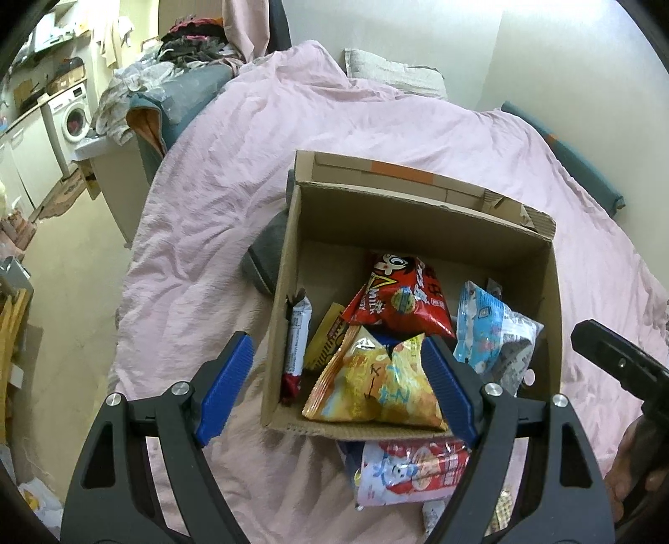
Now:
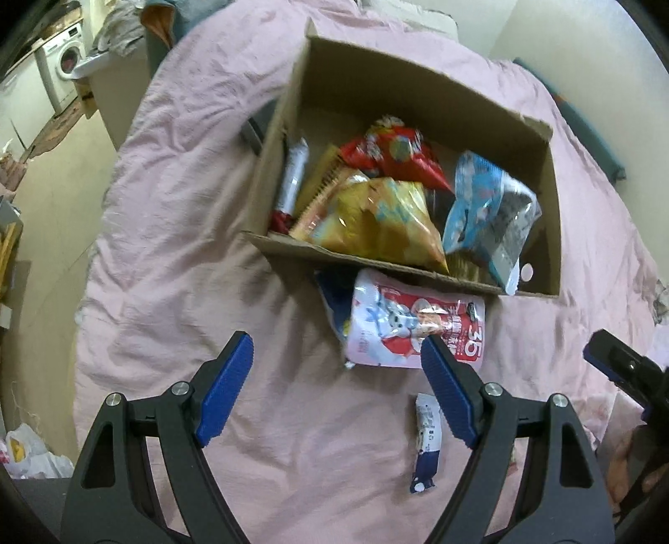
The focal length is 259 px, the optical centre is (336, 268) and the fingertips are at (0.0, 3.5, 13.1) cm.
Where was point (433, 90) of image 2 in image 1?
[433, 218]
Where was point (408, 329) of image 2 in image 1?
[409, 477]
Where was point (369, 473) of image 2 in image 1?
out of view
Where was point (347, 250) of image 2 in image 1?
[354, 420]
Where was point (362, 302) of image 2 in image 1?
[369, 462]
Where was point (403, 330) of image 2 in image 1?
[404, 478]
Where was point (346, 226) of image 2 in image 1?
[352, 406]
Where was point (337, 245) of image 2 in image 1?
[344, 420]
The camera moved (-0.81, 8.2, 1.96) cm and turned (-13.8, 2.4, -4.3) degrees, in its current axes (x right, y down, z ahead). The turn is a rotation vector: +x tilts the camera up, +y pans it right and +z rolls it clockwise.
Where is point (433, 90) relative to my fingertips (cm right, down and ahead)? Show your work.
Match in image 1: (433, 218)
Lens distortion: too large to triangulate
Depth ≈ 19.3 cm
Right of the camera ≈ 9.4 cm
Down from the camera ≈ -17.2 cm
Offset = (right, down, depth) - fingertips = (9.4, -17.2, 19.3) - (0.0, 3.5, 13.1) = (9.4, -20.7, 6.2) cm
Between the fingers? no
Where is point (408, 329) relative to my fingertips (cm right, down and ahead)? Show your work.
Match in image 1: (409, 477)
Lens distortion: too large to triangulate
Depth ≈ 15.6 cm
Right of the camera ≈ 4.6 cm
Down from the camera ≈ 3.8 cm
Offset = (right, down, depth) - fingertips = (4.6, 3.8, 15.6) - (0.0, 3.5, 13.1) = (4.6, 0.3, 2.5) cm
Between the fingers? no
